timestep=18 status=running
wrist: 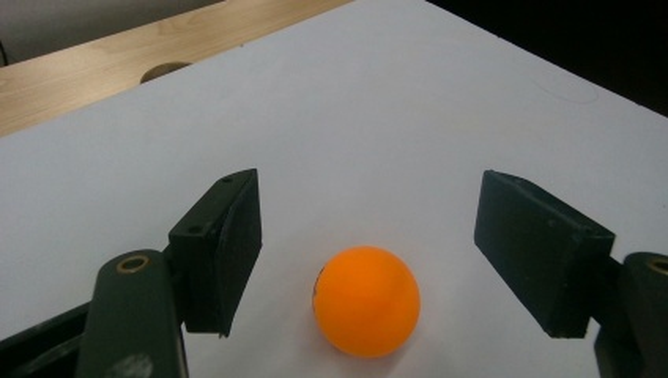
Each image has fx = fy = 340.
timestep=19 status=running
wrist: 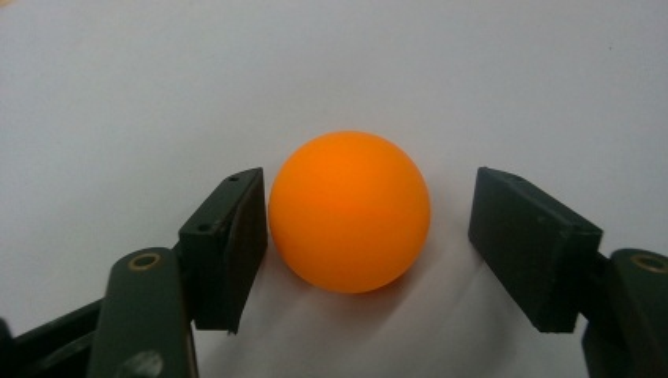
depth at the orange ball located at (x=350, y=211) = 72 millimetres
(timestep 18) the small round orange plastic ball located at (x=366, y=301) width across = 39 millimetres
